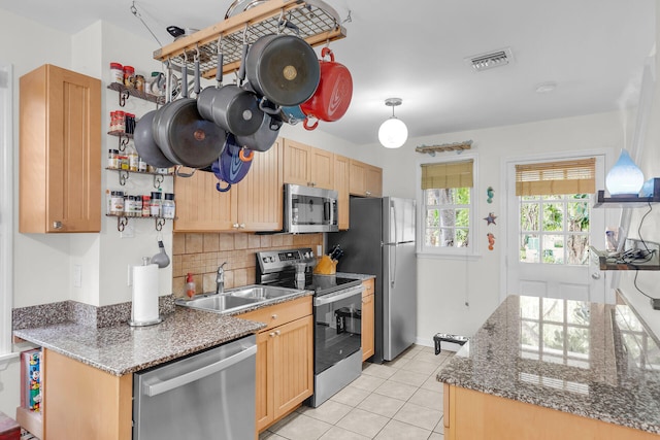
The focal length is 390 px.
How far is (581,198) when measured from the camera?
3.81m

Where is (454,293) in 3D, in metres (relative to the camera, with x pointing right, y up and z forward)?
(1.40, -0.82, 4.36)

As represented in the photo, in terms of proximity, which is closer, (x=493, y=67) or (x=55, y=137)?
(x=55, y=137)

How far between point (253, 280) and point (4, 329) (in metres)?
1.70

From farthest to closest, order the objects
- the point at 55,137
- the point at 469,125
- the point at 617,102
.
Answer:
the point at 469,125 > the point at 617,102 > the point at 55,137

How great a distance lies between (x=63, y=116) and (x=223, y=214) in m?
1.06

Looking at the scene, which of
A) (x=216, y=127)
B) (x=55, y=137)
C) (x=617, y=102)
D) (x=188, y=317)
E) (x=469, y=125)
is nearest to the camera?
(x=216, y=127)

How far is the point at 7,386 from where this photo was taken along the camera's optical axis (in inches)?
77.6

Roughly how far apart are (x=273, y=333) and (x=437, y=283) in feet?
8.05

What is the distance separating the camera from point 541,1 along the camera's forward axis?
1875 millimetres

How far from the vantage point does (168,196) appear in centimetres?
229

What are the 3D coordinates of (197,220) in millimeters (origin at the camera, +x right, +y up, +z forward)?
(-854, 0, 2498)

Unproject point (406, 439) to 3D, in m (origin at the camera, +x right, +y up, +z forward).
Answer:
(0.51, -1.47, 2.60)

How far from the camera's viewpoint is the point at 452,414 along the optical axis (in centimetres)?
133

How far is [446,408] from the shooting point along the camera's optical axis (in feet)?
4.45

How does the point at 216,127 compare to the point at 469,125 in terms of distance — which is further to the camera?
the point at 469,125

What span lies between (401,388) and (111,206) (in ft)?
8.89

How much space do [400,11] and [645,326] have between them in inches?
80.3

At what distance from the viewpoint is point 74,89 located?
77.0 inches

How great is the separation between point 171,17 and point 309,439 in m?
2.68

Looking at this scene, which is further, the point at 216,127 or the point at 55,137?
the point at 55,137

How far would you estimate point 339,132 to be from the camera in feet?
14.3

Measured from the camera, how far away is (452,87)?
119 inches
